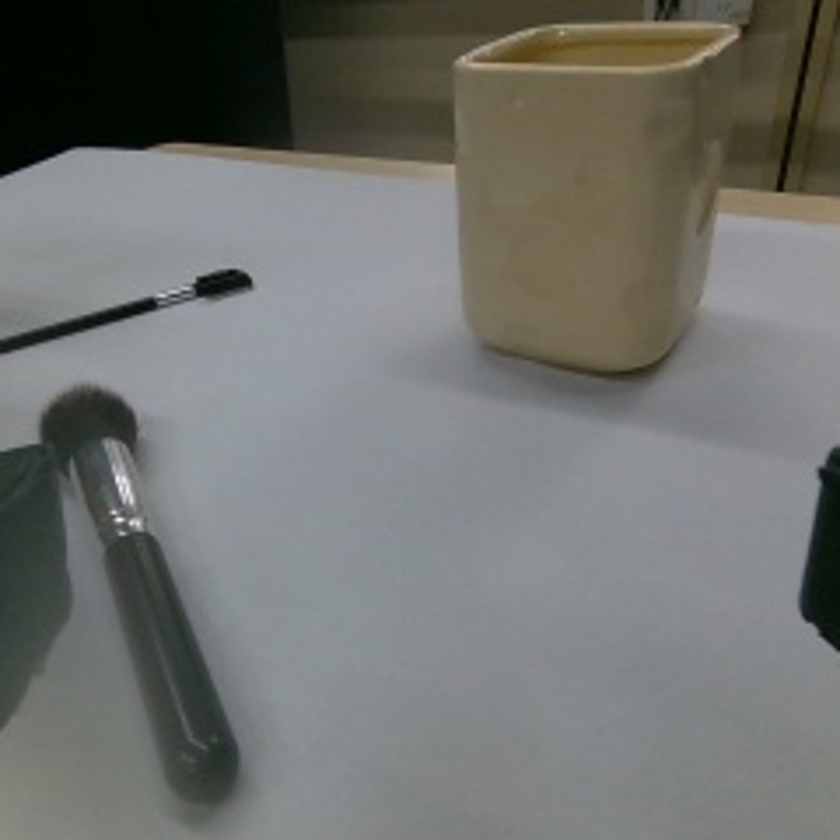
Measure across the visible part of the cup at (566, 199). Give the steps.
Real size ≈ 8.9 cm
Edge pixels: (460, 199), (715, 199)
Size in pixels = 715 − 460 = 255 px
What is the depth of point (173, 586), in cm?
20.4
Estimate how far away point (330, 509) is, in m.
0.244
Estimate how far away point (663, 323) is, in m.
0.270
